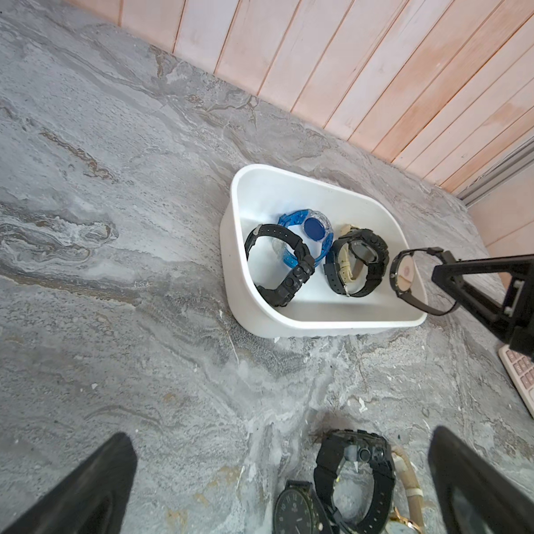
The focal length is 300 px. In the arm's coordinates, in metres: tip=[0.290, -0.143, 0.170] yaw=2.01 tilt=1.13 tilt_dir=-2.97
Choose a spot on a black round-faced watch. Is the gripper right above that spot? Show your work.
Black round-faced watch: pixel (299, 510)
Going straight down, the gripper lands at: (168, 466)
Offset right in the image ≈ 0.092 m
Offset up in the image ≈ -0.025 m
Image right, in the arm's axes = (cos(yaw), sin(yaw)) = (cos(2.01), sin(2.01)) = (-0.425, 0.905)
Image up, in the arm's axes = (-sin(yaw), cos(yaw)) = (-0.905, -0.425)
Move = offset right * image right + offset up * image up = 0.092 * (-0.425, 0.905) + (-0.025) * (-0.905, -0.425) = (-0.016, 0.094) m
Goal = tip + move = (0.290, -0.143) + (-0.016, 0.094) = (0.274, -0.049) m
Length of the move = sqrt((-0.016)^2 + 0.094^2) = 0.095 m
Lined up (within 0.02 m)? 0.095 >= 0.02, so no
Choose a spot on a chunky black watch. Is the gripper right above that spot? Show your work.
Chunky black watch: pixel (355, 446)
Going straight down, the gripper lands at: (168, 466)
Offset right in the image ≈ 0.133 m
Offset up in the image ≈ 0.015 m
Image right, in the arm's axes = (cos(yaw), sin(yaw)) = (cos(2.01), sin(2.01)) = (-0.425, 0.905)
Image up, in the arm's axes = (-sin(yaw), cos(yaw)) = (-0.905, -0.425)
Move = offset right * image right + offset up * image up = 0.133 * (-0.425, 0.905) + 0.015 * (-0.905, -0.425) = (-0.070, 0.114) m
Goal = tip + move = (0.290, -0.143) + (-0.070, 0.114) = (0.220, -0.029) m
Length of the move = sqrt((-0.070)^2 + 0.114^2) = 0.134 m
Lined up (within 0.02 m)? 0.134 >= 0.02, so no
